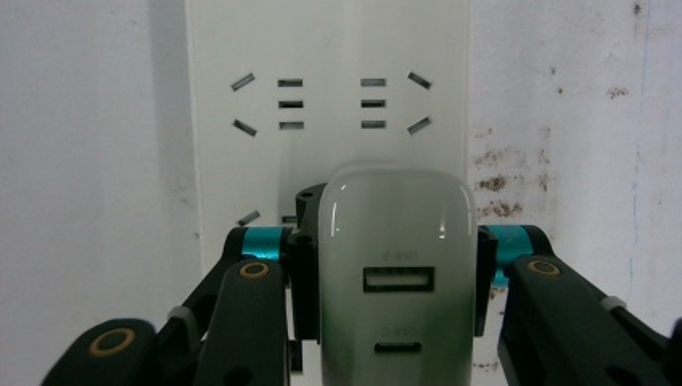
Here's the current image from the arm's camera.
- Who is nearer to the camera, the point at column 610, row 21 or the white charger at pixel column 398, row 266?
= white charger at pixel column 398, row 266
- The point at column 42, row 103 vs the point at column 264, row 307: how much deeper into the scene is the first, in mm?
= 71
- Judging from the image, how far is the white charger at pixel column 398, row 266 from the point at column 345, row 119, in mm?
= 53
